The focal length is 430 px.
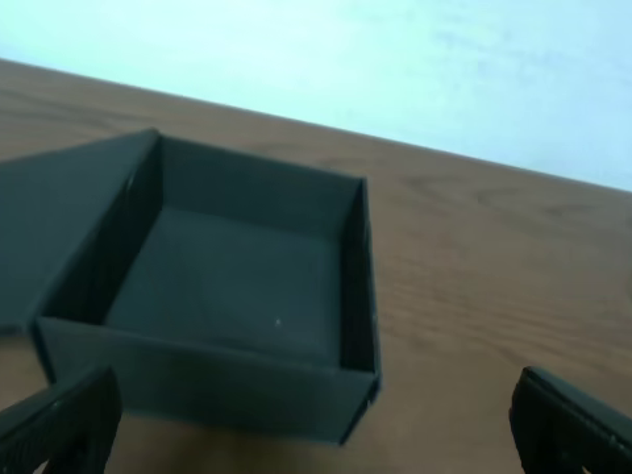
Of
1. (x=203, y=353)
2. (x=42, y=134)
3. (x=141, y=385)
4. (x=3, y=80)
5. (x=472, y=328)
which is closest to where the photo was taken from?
(x=203, y=353)

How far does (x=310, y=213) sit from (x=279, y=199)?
0.103 ft

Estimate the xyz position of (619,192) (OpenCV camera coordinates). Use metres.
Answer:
(0.475, -0.069, 0.668)

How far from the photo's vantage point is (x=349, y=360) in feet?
0.962

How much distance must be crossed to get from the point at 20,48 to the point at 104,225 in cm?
44.4

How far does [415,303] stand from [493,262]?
0.414 ft

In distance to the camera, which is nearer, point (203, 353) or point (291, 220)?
point (203, 353)

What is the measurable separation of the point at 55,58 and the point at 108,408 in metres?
0.617

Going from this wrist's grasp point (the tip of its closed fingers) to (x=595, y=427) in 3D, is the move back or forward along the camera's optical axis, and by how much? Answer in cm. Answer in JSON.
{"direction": "back", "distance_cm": 2.8}

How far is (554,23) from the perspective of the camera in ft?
1.732

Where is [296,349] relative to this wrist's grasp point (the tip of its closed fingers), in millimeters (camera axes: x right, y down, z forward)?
(-13, 50, 226)

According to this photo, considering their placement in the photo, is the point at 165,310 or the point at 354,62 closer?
the point at 165,310

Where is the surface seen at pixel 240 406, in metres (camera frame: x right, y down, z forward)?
(-0.044, 0.099, 0.250)

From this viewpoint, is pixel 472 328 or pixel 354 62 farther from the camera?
pixel 354 62

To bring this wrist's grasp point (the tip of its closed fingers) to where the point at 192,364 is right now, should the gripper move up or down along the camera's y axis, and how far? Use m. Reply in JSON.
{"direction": "down", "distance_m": 0.033}

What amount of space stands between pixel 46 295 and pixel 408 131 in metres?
0.521

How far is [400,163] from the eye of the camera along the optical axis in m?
0.570

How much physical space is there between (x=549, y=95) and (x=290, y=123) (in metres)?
0.358

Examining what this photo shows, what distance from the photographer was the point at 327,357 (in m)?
0.321

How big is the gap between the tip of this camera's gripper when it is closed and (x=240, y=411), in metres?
0.178

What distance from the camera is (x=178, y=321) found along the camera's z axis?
31.5 cm

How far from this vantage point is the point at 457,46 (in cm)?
54.5

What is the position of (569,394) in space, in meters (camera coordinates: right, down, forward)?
(0.046, 0.029, 0.077)

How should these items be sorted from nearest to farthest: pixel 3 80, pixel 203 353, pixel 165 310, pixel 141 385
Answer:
1. pixel 203 353
2. pixel 141 385
3. pixel 165 310
4. pixel 3 80

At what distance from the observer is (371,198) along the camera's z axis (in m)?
0.495

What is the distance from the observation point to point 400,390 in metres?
0.316

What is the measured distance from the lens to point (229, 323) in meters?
0.324
